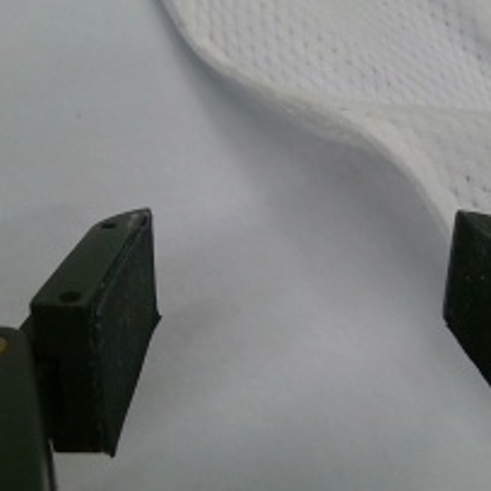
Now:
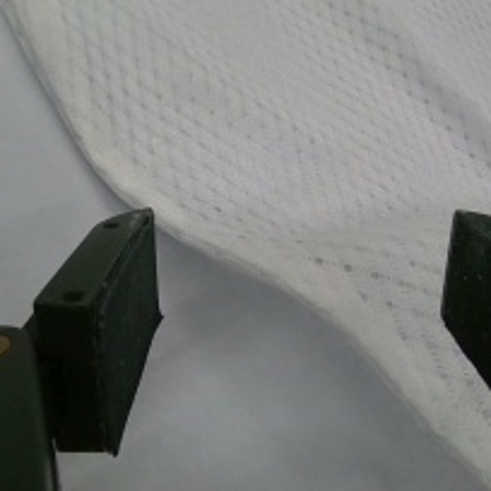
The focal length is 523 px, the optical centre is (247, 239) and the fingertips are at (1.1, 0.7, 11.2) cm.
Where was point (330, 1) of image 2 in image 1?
out of view
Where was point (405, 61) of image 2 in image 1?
[463, 20]
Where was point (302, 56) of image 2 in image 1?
[372, 5]
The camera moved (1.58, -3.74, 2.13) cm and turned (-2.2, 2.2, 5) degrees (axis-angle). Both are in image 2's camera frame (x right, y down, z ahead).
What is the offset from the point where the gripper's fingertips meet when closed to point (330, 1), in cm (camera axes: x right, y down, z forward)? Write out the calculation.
Same point in image 1: out of view, so can't triangulate
Depth ≈ 20.9 cm
Right of the camera = (x - centre x) * depth / focal length = (330 - 247) * 20.9 / 523 = 3.3 cm
Down from the camera = (y - centre y) * depth / focal length = (1 - 239) * 20.9 / 523 = -9.5 cm
From the fingertips = (right, down, depth) - fingertips = (3.3, -9.5, 20.9) - (1.1, 0.7, 11.2) = (2.2, -10.2, 9.7) cm
Would the fingertips close on that exact spot? no
